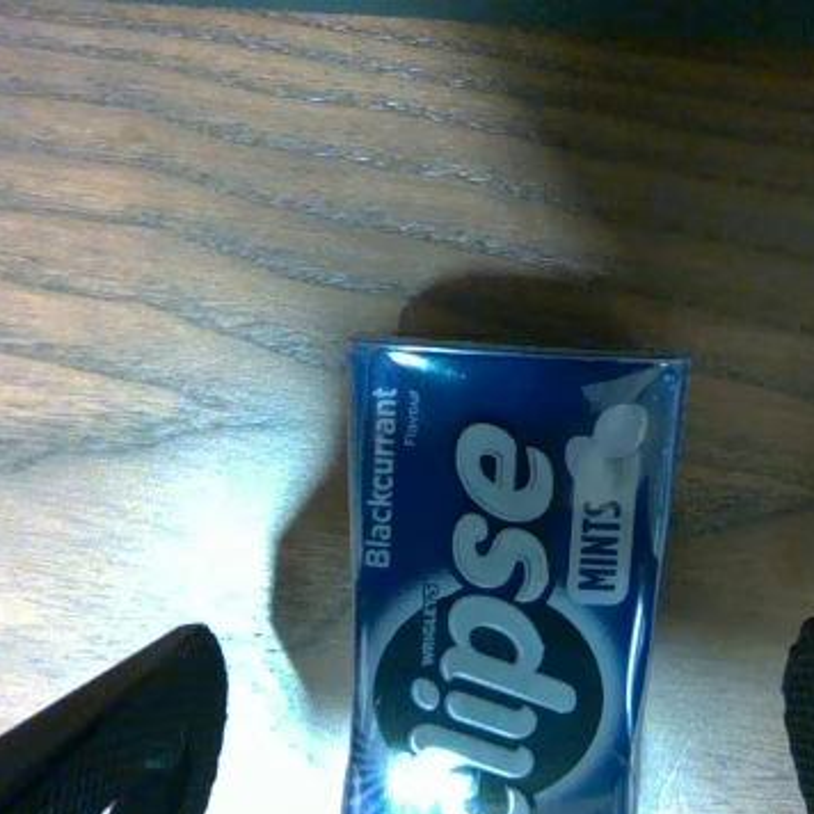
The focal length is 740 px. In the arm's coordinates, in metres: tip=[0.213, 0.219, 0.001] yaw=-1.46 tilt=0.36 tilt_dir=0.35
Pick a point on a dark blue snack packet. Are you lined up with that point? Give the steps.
Dark blue snack packet: at (515, 442)
Going straight down, the gripper lands at: (499, 680)
Gap right in the image ≈ 0.003 m
Gap up in the image ≈ 0.032 m
Image right, in the arm's axes = (cos(yaw), sin(yaw)) = (cos(-1.46), sin(-1.46)) = (0.111, -0.994)
Image up, in the arm's axes = (-sin(yaw), cos(yaw)) = (0.994, 0.111)
Move = gap right · image right + gap up · image up = 0.003 · (0.111, -0.994) + 0.032 · (0.994, 0.111) = (0.032, 0.001) m
Target = tip + move = (0.213, 0.219) + (0.032, 0.001) = (0.245, 0.220) m
Length of the move = √(0.032² + 0.001²) = 0.032 m
Lined up (within 0.02 m)? 0.032 ≥ 0.02, so no
